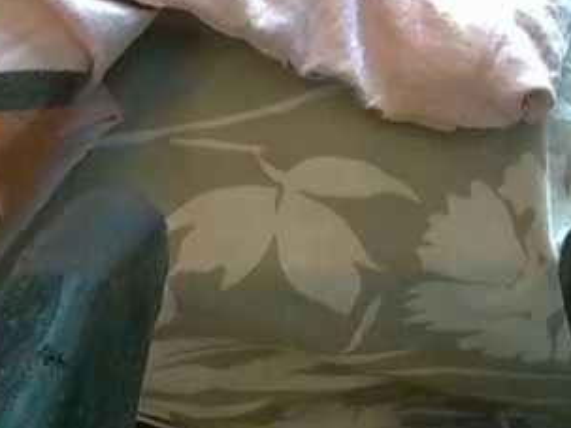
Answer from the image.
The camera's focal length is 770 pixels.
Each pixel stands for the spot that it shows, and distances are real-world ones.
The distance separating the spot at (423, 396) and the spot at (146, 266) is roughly 28.6 centimeters.
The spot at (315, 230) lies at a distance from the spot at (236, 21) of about 7.4 centimeters.
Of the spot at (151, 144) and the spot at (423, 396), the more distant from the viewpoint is the spot at (423, 396).
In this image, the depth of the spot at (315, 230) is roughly 25.5 centimeters.
